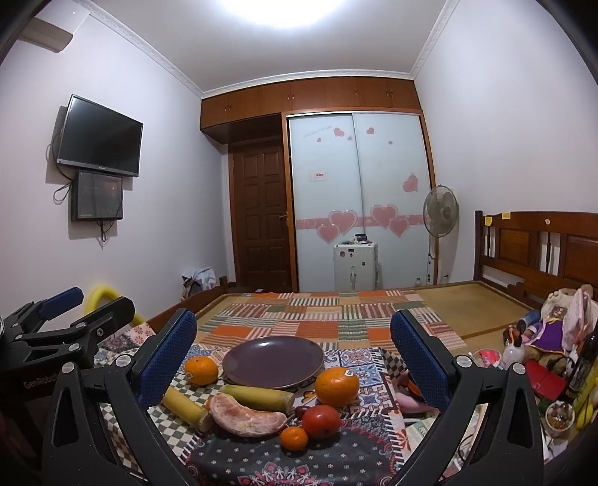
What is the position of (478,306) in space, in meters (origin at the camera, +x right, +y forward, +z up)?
(0.995, 0.906, -0.310)

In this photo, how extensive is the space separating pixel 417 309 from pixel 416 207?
1.403 m

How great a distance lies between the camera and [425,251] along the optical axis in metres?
2.086

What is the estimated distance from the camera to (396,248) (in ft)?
7.043

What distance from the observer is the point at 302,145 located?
223.1cm

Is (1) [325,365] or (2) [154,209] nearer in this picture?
(1) [325,365]

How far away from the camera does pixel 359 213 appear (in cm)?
219.6

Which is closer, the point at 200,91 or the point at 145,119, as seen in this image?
the point at 145,119

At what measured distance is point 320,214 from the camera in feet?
7.459

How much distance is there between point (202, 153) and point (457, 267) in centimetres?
294.8

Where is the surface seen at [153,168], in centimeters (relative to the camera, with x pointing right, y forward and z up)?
(-116.8, 161.6, 67.6)

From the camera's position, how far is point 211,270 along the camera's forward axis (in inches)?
86.53

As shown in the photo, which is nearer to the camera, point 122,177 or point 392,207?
point 122,177

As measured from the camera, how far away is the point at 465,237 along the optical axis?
151.9 cm

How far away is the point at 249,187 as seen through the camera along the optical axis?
9.711 ft

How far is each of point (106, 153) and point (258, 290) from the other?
240.5 centimetres

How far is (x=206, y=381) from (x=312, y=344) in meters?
0.226
